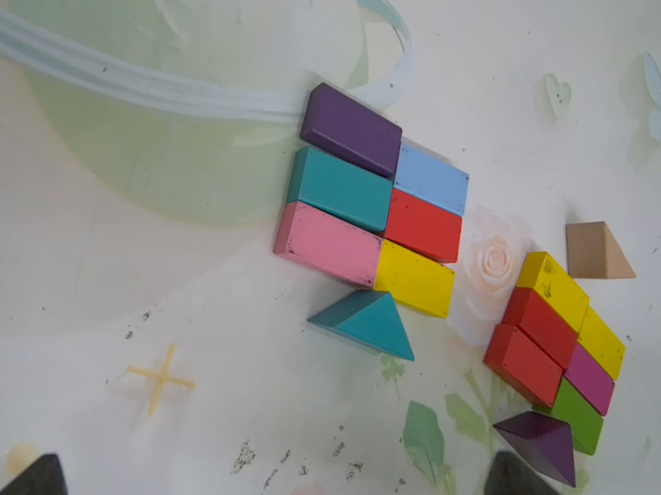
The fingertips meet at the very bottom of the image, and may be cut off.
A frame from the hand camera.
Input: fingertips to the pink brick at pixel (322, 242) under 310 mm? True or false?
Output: true
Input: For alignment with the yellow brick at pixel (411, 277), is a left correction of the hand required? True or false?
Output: false
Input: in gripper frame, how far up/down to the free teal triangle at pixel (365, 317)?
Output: down by 50 mm
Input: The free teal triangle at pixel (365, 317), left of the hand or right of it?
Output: right
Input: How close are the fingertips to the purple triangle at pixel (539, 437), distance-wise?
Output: about 262 mm
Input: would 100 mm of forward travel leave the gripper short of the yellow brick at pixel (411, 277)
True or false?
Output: true
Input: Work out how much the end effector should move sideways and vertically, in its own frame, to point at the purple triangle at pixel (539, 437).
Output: right by 170 mm, down by 149 mm
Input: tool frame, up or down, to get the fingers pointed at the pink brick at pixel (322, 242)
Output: down
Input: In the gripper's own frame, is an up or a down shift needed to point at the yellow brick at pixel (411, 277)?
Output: down
